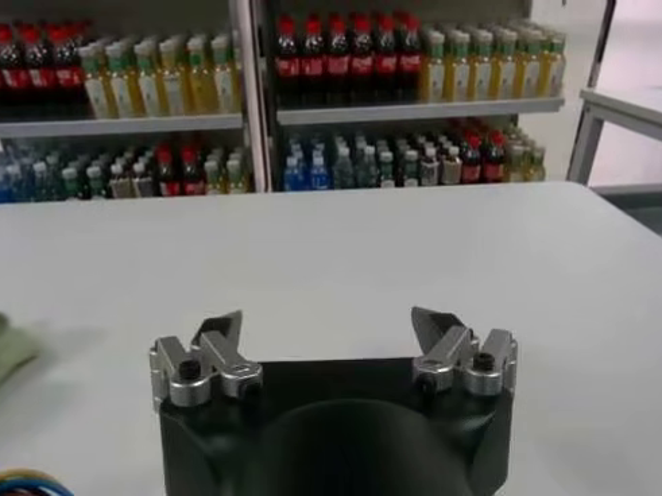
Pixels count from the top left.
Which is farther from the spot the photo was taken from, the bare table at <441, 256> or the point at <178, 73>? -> The point at <178, 73>.
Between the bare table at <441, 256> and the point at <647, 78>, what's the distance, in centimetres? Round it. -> 217 centimetres.
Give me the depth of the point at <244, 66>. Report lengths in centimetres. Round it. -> 116 centimetres.
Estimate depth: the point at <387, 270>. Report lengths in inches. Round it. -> 17 inches.
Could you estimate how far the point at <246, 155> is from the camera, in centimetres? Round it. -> 148 centimetres.
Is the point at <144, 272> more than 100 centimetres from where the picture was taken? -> No.
